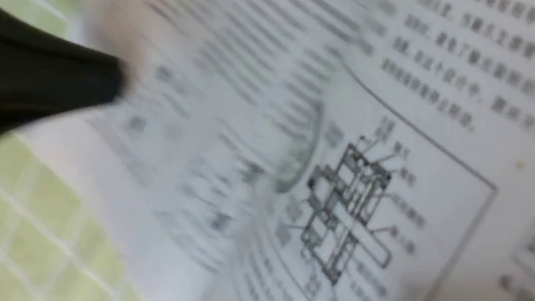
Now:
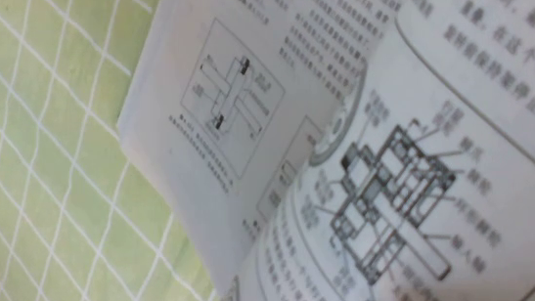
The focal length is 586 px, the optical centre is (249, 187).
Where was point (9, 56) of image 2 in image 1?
out of view
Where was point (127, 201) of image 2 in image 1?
[35, 203]
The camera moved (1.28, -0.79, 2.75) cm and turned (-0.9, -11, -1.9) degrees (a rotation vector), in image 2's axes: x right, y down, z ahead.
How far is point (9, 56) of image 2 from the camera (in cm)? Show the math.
Match in image 1: out of view, so can't triangulate
Depth by eye ≈ 39.6 cm
